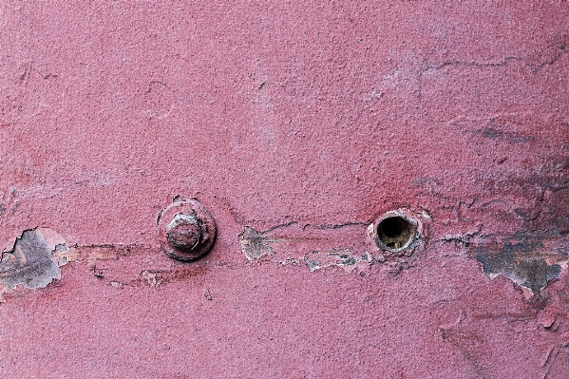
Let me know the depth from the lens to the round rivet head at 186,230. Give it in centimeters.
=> 34.6
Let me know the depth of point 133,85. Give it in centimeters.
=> 35.0
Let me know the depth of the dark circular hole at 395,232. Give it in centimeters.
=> 36.4
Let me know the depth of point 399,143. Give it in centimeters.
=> 35.4
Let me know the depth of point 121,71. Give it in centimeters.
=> 34.9
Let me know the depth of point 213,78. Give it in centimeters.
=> 35.0
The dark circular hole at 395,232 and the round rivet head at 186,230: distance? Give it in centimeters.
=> 10.8
